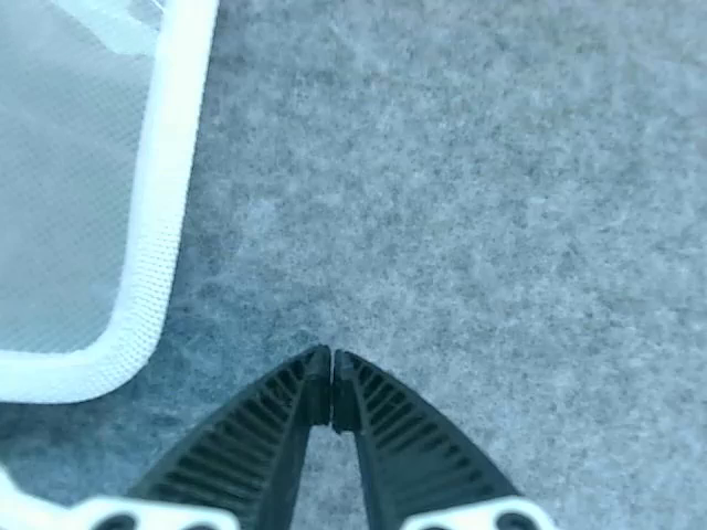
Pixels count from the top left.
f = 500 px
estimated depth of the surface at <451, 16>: 15 cm.
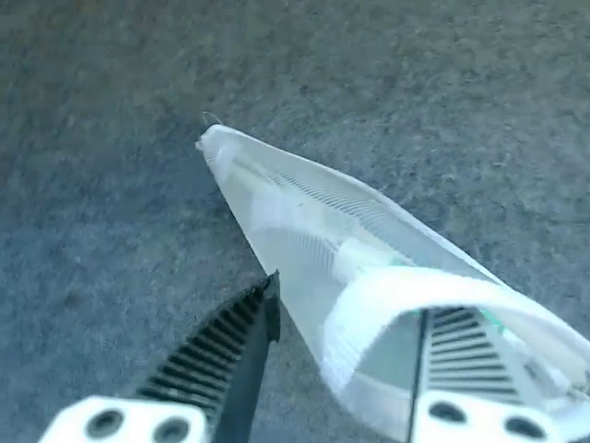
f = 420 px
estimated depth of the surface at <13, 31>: 34 cm.
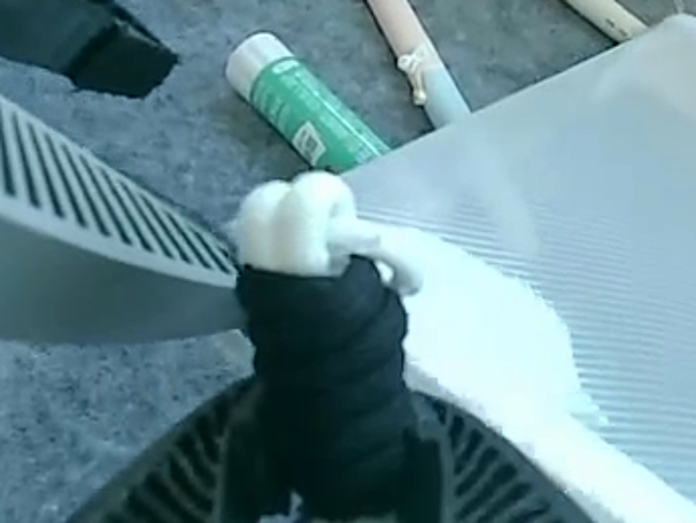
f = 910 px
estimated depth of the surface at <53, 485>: 20 cm.
